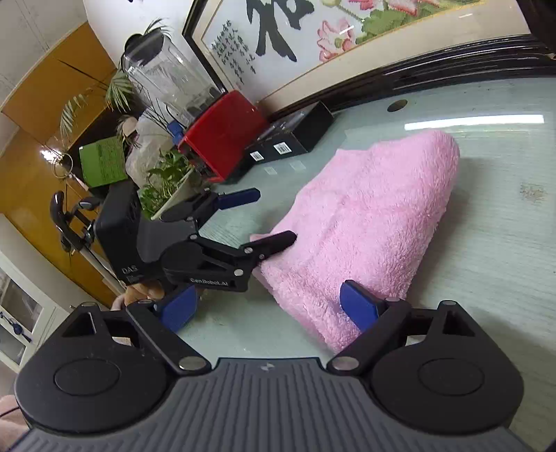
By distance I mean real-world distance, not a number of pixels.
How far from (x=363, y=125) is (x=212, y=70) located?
600 millimetres

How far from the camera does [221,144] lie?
563mm

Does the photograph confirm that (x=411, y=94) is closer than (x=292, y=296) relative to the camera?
No

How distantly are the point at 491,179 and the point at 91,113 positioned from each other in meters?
1.893

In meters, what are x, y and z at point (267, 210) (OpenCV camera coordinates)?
(-0.006, -0.027, 0.385)

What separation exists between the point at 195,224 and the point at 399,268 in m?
0.213

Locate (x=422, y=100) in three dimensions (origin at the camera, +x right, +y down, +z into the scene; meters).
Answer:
(0.206, -0.175, 0.277)

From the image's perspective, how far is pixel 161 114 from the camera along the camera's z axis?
39.05 inches

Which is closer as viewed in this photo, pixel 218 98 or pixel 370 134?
pixel 370 134

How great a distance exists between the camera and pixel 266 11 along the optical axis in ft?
1.270

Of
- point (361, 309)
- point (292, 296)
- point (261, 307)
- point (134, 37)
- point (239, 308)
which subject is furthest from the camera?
point (134, 37)

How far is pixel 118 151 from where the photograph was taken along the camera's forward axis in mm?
1431

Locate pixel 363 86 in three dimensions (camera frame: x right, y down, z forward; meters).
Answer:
(0.155, -0.239, 0.368)

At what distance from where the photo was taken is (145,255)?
222 millimetres

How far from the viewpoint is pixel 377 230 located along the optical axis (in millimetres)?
162

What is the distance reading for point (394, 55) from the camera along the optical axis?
285 millimetres

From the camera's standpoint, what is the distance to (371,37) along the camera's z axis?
288 millimetres

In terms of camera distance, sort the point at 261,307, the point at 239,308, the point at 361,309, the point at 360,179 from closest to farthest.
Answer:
the point at 361,309 → the point at 360,179 → the point at 261,307 → the point at 239,308

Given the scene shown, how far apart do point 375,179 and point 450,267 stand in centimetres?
9.1

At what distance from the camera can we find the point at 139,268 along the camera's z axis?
8.55 inches

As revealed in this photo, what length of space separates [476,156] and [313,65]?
14.58 inches

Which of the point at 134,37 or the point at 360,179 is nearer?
the point at 360,179

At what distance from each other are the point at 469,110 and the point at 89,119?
1865 millimetres
